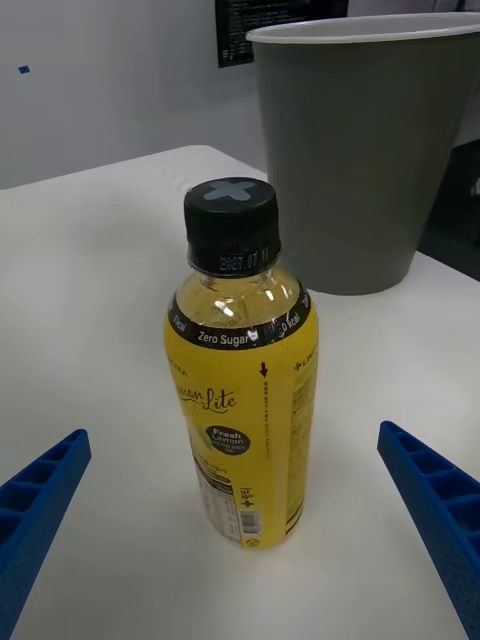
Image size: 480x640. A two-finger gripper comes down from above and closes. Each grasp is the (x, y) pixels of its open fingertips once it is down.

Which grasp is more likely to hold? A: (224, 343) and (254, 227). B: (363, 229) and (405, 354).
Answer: A

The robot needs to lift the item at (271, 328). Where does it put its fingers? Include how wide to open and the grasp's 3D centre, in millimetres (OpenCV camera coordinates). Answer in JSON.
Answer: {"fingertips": [[155, 285], [312, 291]], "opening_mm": 54, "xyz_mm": [-1, -12, 134]}

